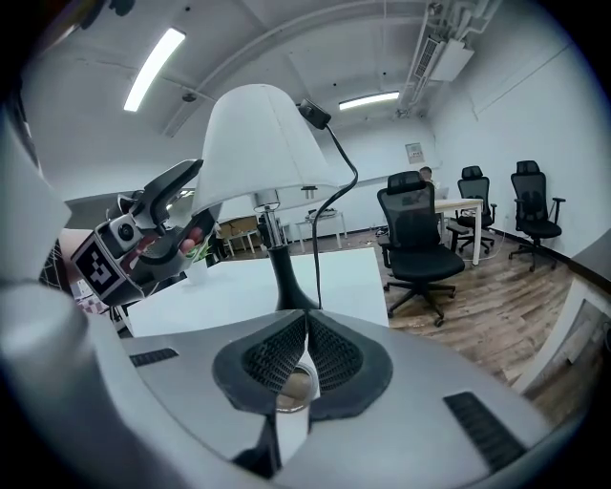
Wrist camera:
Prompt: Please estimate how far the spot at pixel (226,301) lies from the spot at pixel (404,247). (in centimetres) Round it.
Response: 133 centimetres

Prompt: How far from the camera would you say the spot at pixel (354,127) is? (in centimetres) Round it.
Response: 320 centimetres

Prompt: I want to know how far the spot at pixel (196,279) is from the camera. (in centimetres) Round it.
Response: 50 centimetres

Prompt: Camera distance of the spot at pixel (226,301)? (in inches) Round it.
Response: 14 inches

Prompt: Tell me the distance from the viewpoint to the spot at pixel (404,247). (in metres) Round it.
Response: 1.13 metres

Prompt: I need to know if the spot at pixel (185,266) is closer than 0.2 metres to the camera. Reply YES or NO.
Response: YES

